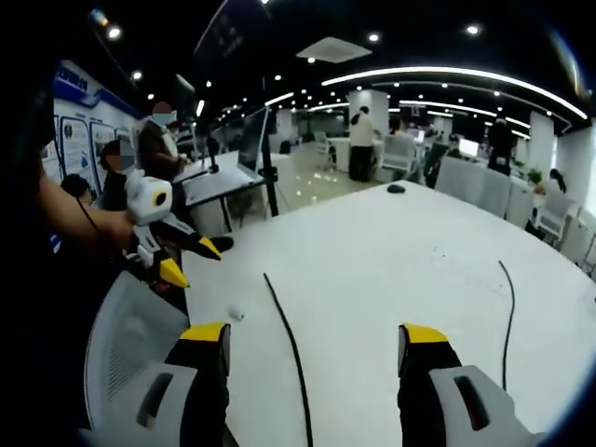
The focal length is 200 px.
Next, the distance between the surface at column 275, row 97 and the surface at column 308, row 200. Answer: Best guess: 169.3 in.
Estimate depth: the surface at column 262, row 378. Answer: 9.2 in from the camera.
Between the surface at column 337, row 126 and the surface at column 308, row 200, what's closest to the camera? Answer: The surface at column 308, row 200, by the look of it.
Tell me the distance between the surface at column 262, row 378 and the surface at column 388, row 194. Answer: Straight line: 35.3 in.
